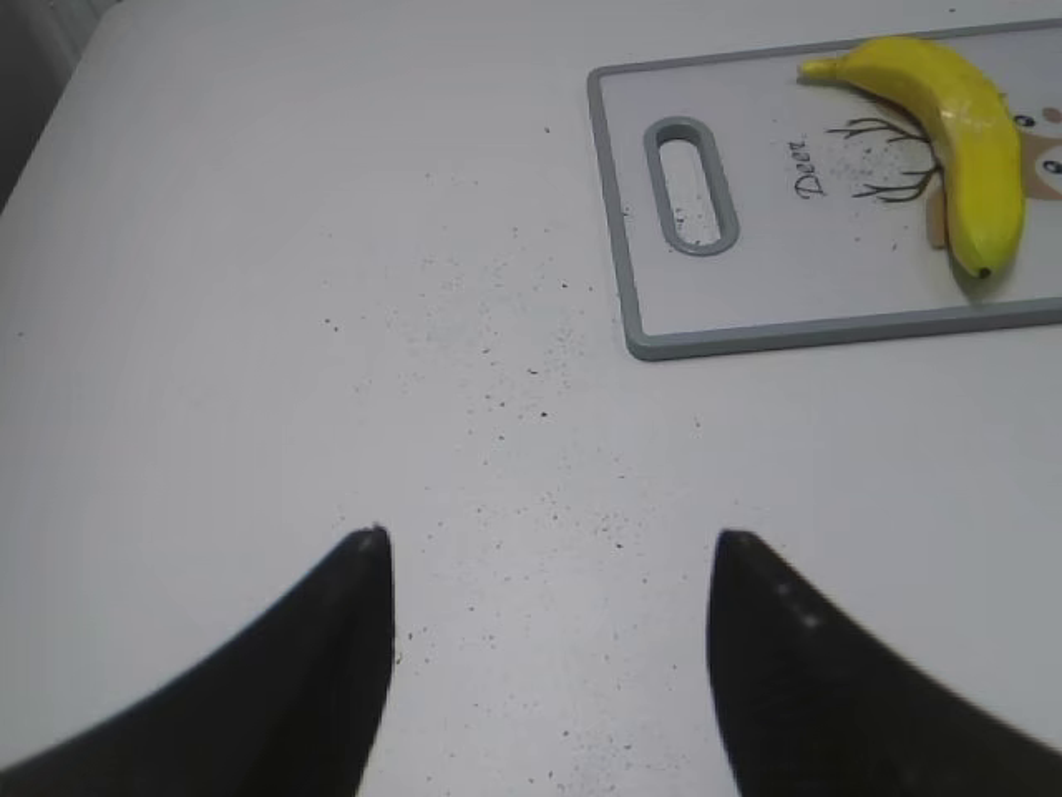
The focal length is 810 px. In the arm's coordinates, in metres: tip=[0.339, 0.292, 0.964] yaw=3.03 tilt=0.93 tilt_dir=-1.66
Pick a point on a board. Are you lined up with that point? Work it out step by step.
Board: at (641, 334)
Where the gripper would land if lowered straight down: (555, 783)
Error right in the picture ≈ 0.043 m
Error up in the picture ≈ 0.199 m
Picture right, in the arm's axes = (cos(yaw), sin(yaw)) = (cos(3.03), sin(3.03)) = (-0.994, 0.111)
Picture up, in the arm's axes = (-sin(yaw), cos(yaw)) = (-0.111, -0.994)
Move = error right × picture right + error up × picture up = 0.043 × (-0.994, 0.111) + 0.199 × (-0.111, -0.994) = (-0.065, -0.193) m
Target = tip + move = (0.339, 0.292) + (-0.065, -0.193) = (0.274, 0.099) m
Distance to move = √((-0.065)² + (-0.193)²) = 0.204 m
Lined up (within 0.02 m)? 0.204 ≥ 0.02, so no
